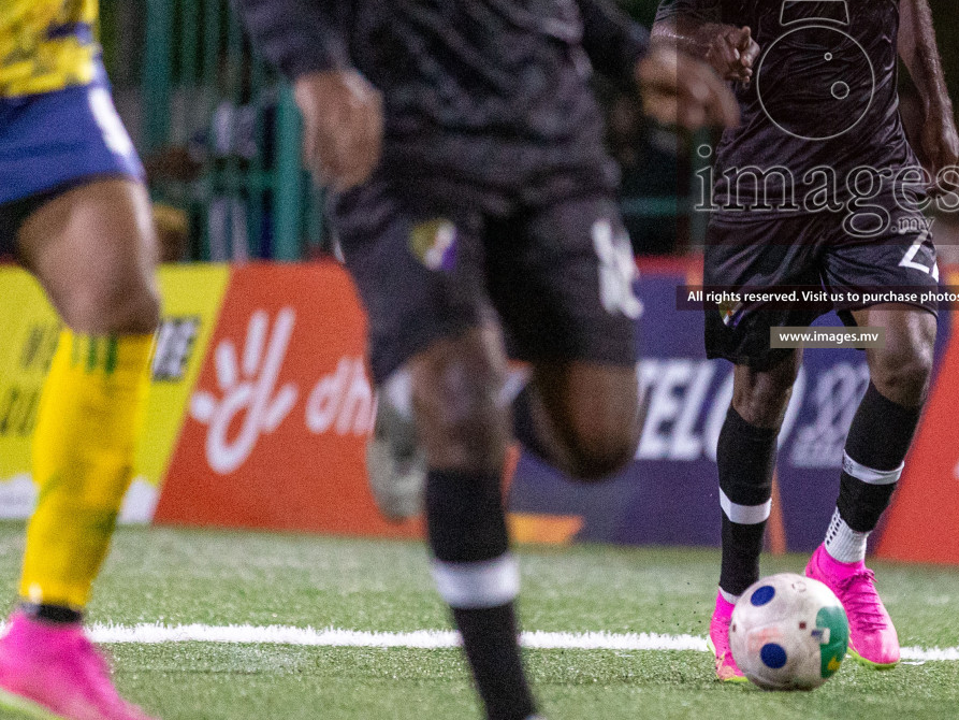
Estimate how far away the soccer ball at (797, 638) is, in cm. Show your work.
Edge pixels: (729, 631), (849, 631)
Actual size ≈ 28.4 cm
Size in pixels = 849 - 729 = 120 px
Focal length ≈ 5020 px
Depth = focal length × actual size / size in pixels = 5020 × 28.4 / 120 = 1188.1 cm
